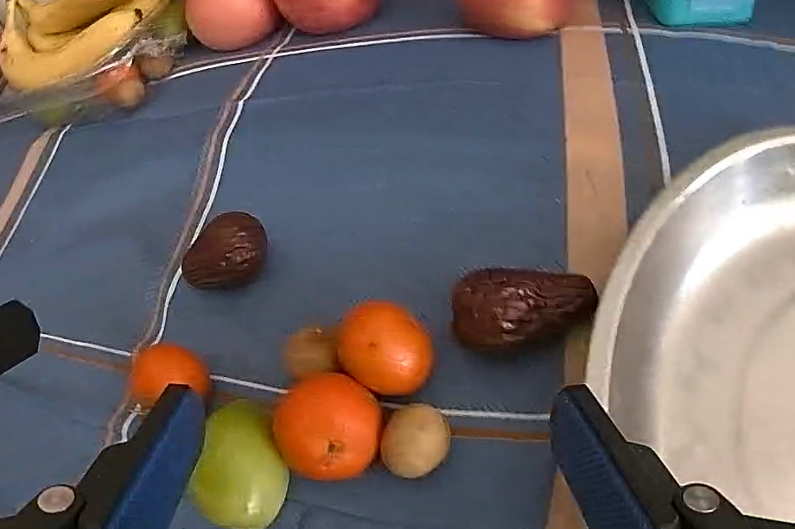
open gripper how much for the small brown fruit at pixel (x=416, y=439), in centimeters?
2.4 cm
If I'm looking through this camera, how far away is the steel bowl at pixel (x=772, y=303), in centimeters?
16.9 cm
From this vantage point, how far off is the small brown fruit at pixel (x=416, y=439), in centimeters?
17.0 cm
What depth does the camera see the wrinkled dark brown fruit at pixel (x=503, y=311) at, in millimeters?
179 mm
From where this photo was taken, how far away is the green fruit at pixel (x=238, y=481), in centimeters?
17.0 cm
